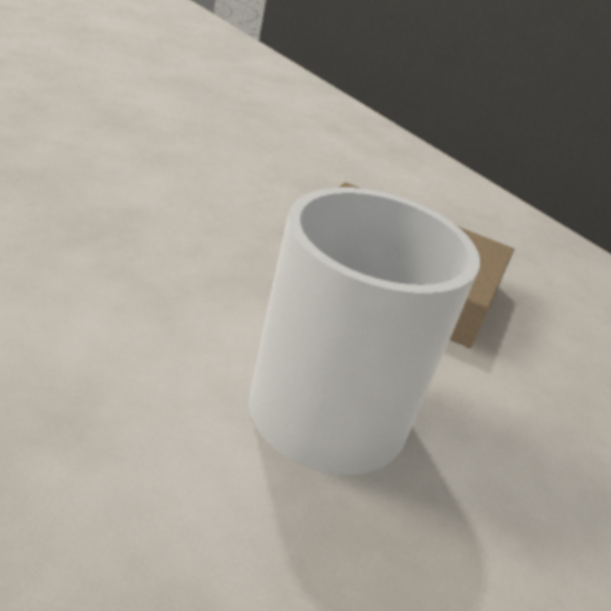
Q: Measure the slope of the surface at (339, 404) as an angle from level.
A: Roughly 89°
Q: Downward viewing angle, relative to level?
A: Roughly 35°
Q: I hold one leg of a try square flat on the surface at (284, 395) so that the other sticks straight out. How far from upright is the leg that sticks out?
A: Roughly 89°
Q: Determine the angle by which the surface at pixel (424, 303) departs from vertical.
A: Roughly 0°
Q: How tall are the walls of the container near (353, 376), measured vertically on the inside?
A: Roughly 86 mm
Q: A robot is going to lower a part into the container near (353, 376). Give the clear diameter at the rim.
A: Roughly 62 mm
